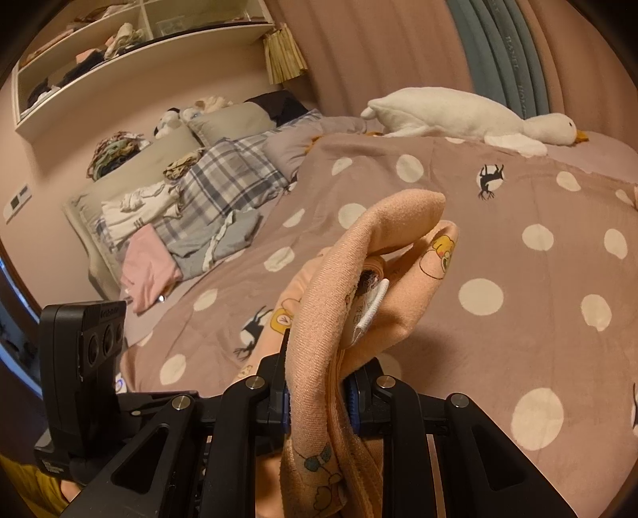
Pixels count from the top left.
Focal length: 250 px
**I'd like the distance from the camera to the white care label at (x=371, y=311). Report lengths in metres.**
Somewhere near 0.077 m.

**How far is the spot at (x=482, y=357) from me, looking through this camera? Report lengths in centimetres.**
The depth is 21.5 cm.

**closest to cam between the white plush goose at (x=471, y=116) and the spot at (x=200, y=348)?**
The spot at (x=200, y=348) is the nearer one.

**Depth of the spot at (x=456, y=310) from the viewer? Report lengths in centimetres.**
Around 27.5 cm.

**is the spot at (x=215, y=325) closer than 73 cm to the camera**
yes

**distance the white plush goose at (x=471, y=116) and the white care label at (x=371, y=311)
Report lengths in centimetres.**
Approximately 70.0 cm.

